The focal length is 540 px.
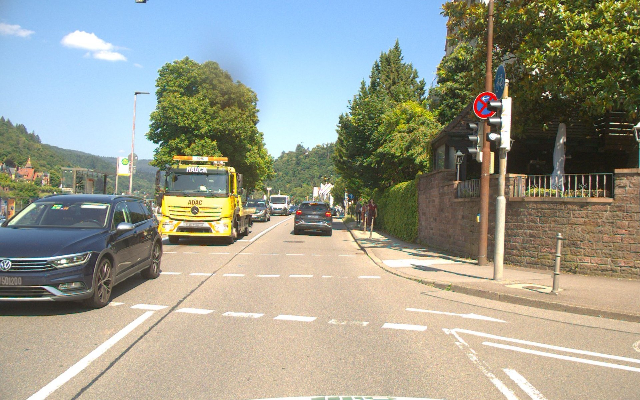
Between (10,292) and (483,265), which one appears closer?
(10,292)

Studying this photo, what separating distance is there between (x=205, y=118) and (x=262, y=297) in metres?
55.5

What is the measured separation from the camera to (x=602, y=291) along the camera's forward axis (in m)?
8.56

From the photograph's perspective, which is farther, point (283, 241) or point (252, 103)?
point (252, 103)

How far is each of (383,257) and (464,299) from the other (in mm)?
6414

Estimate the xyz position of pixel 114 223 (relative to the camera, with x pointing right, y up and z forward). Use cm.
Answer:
(-321, -39, 818)

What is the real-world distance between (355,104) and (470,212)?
18563mm

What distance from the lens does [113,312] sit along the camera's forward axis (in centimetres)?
732

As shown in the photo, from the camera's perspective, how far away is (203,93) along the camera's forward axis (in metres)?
61.8

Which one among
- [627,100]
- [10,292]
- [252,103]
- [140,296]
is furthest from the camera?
[252,103]

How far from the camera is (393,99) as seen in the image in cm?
3199

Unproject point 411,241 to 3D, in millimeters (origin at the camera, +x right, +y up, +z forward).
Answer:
(3359, -1676, 20977)

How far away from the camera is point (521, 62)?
12.5 metres

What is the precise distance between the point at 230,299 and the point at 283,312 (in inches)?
52.8

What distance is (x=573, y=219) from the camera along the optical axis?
1090 centimetres

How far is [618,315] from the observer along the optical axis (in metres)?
6.99

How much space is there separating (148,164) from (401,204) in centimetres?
4655

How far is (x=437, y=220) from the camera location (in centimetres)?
1767

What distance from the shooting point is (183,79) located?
62319 millimetres

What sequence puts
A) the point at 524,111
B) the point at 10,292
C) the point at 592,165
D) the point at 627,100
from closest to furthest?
1. the point at 10,292
2. the point at 627,100
3. the point at 524,111
4. the point at 592,165

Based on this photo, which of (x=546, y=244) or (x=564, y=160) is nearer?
(x=546, y=244)

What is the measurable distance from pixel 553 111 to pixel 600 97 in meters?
3.71

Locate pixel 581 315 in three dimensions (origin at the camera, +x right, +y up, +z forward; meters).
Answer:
(3.40, -1.50, 7.14)
